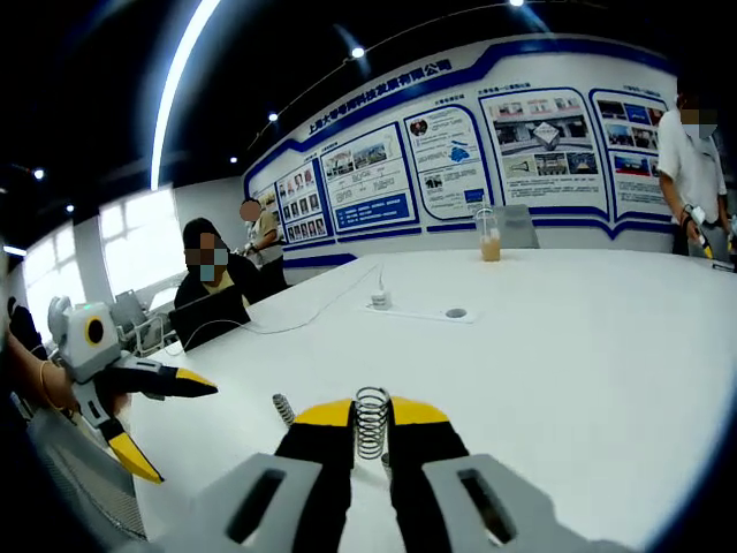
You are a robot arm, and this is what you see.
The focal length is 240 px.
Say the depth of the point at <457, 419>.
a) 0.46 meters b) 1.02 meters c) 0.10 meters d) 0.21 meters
d) 0.21 meters
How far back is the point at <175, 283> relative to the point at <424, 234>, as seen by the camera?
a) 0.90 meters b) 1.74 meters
a) 0.90 meters
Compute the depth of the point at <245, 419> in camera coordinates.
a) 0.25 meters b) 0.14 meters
a) 0.25 meters
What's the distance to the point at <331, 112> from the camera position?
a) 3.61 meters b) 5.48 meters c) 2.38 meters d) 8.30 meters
c) 2.38 meters
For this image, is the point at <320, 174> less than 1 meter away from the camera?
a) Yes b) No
b) No
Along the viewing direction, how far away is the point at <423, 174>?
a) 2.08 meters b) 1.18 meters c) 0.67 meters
a) 2.08 meters
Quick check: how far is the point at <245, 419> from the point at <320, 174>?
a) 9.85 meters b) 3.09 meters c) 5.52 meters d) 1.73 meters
b) 3.09 meters
